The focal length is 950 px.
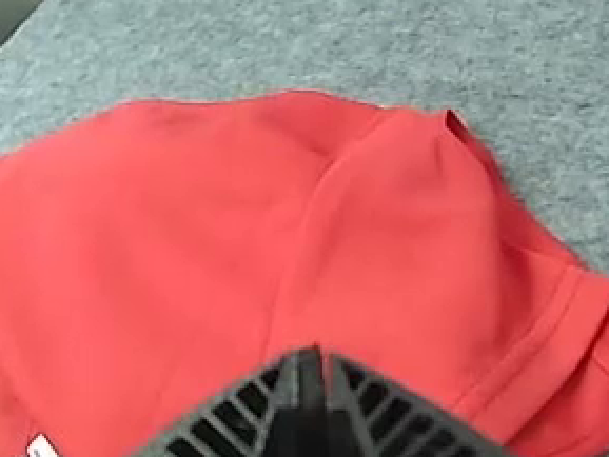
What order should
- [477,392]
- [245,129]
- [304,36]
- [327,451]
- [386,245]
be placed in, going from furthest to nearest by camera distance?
[304,36]
[245,129]
[386,245]
[477,392]
[327,451]

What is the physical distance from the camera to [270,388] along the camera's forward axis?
0.426 feet

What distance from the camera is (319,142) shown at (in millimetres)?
301

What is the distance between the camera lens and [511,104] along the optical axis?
34.3 cm

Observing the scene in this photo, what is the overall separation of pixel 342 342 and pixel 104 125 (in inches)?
5.18

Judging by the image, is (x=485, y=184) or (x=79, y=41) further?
(x=79, y=41)

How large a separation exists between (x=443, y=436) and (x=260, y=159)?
189mm

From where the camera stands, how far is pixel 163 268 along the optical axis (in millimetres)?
285

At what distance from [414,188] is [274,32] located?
172mm

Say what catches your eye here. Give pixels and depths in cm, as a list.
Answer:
- small white tag (38, 451): 29.6 cm

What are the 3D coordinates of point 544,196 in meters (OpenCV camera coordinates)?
(0.079, -0.010, 0.309)

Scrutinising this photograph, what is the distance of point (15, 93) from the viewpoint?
469 millimetres

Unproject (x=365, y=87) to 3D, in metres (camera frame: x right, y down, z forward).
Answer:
(0.024, -0.057, 0.379)

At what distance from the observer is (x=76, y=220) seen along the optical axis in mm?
300

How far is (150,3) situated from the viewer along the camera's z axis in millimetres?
480

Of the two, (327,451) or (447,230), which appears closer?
(327,451)

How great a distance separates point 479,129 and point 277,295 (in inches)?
4.49

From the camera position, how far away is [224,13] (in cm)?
44.9
